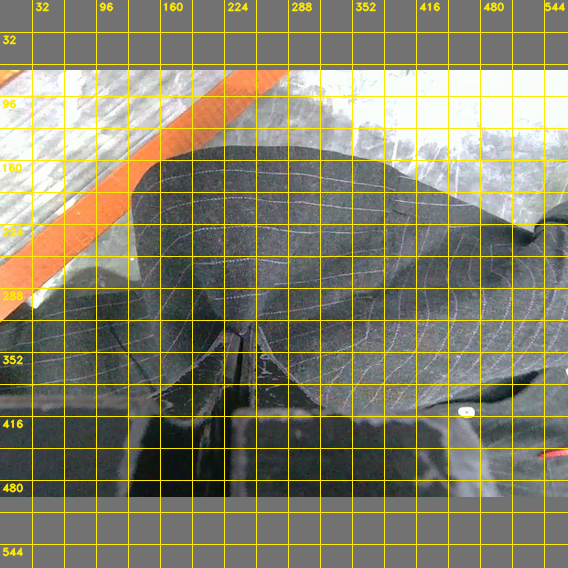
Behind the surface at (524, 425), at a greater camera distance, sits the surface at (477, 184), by 0.072 m.
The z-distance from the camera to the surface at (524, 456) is 0.290 m.
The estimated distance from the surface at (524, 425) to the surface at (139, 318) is 0.272 m.
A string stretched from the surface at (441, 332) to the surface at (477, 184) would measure 0.238 m.
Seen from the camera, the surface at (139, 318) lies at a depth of 0.221 m.
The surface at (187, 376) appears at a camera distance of 0.092 m.
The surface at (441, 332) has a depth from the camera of 0.173 m.
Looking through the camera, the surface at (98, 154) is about 0.215 m away.
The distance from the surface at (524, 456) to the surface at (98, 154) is 0.347 m.
